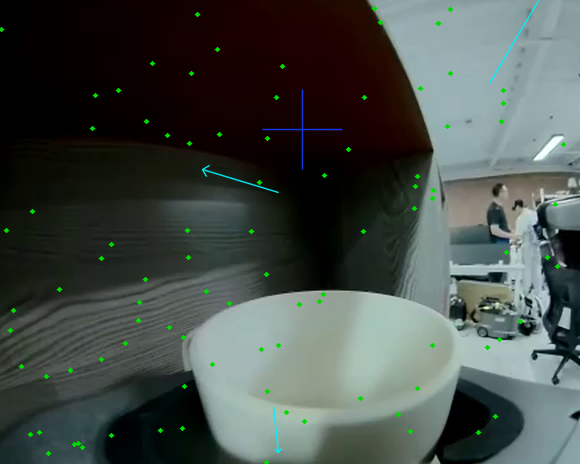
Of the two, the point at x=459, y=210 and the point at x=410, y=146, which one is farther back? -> The point at x=459, y=210.
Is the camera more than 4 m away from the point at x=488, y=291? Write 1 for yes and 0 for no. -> 0
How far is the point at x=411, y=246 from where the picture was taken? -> ~0.17 m.
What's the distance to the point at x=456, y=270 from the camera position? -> ~1.84 m.
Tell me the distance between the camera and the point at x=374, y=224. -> ~0.20 m.
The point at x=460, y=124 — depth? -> ~2.37 m.
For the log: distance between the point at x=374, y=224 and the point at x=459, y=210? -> ~5.45 m.
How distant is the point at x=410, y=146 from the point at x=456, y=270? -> ~2.52 m.
